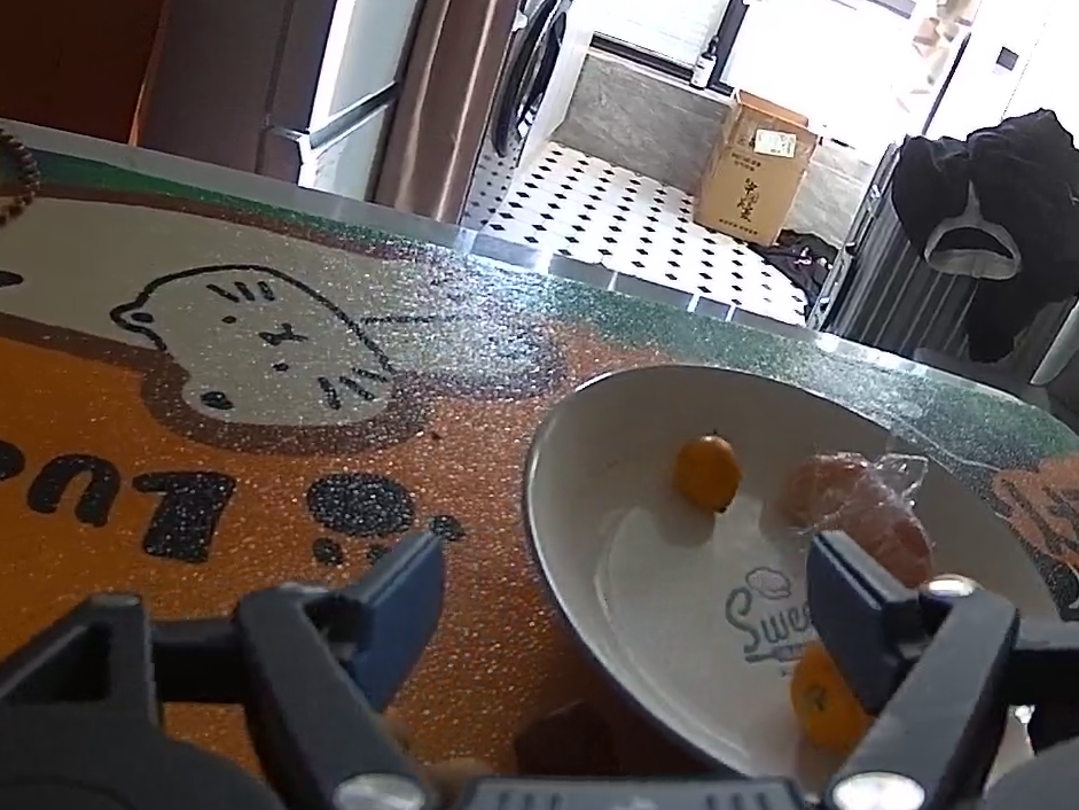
### Is the fruit at (706, 473) more than 6 cm wide from edge to edge?
no

### The white bowl at (687, 602) won't move. To reach it, does the fruit at (706, 473) go up or down in the image?
down

### which direction does the fruit at (706, 473) have to move sideways to be centered in the pic?
left

